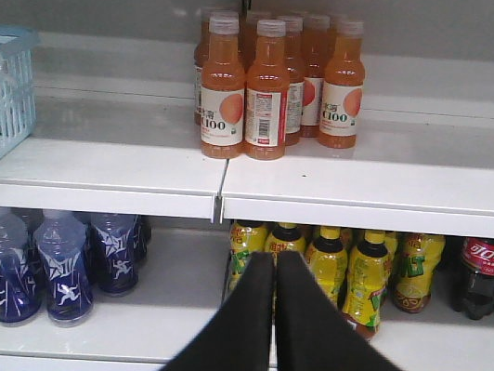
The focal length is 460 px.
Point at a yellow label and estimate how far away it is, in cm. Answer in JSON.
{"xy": [366, 277], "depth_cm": 71.7}
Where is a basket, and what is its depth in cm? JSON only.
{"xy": [6, 83], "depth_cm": 60.8}
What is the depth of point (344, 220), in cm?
59.6
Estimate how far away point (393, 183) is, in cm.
65.2
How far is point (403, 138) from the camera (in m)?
0.816
